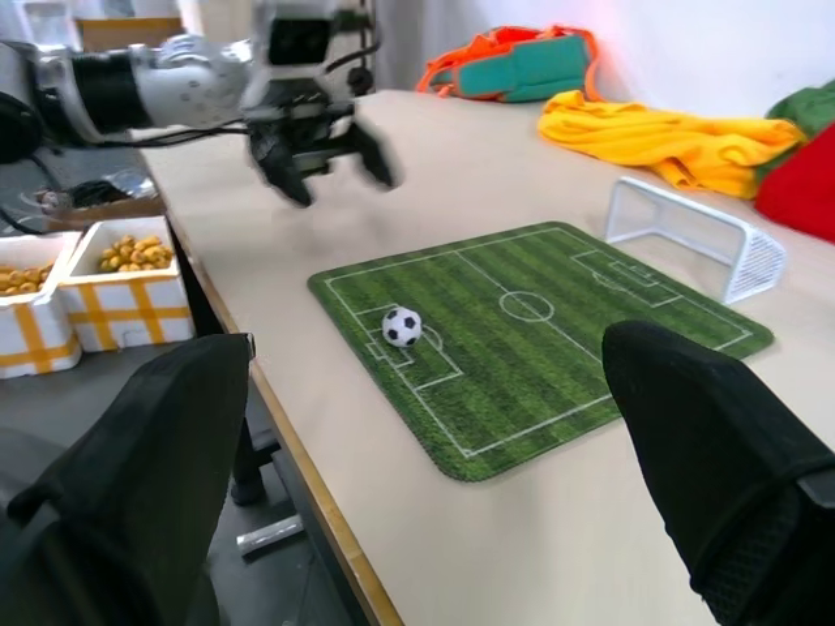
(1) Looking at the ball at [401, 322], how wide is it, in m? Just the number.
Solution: 0.022
